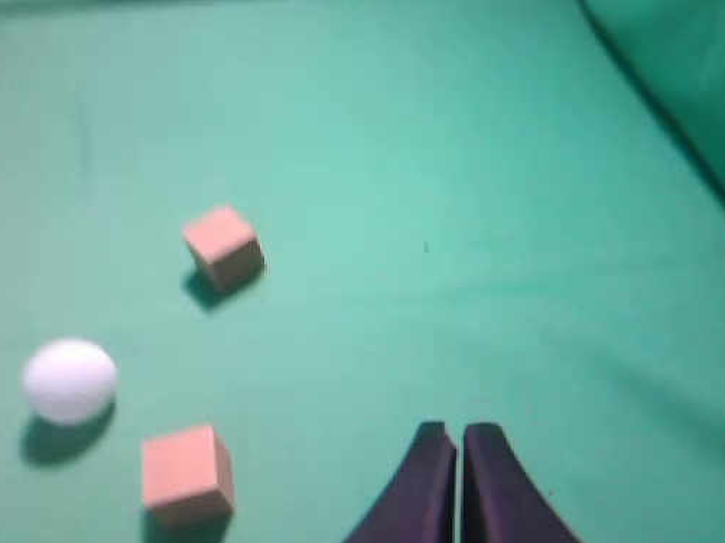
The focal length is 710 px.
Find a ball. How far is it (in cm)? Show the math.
Location: (70, 374)
Edges: (51, 342), (90, 419)
Span in the image = √((90 − 51)² + (419 − 342)²) = 86 px
Actual span ≈ 4.1 cm
Distance = focal length × actual span ÷ span in the image = 710 × 4.1 ÷ 86 = 33.8 cm
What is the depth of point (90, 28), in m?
0.58
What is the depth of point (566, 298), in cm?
39.6
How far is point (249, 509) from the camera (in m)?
0.32
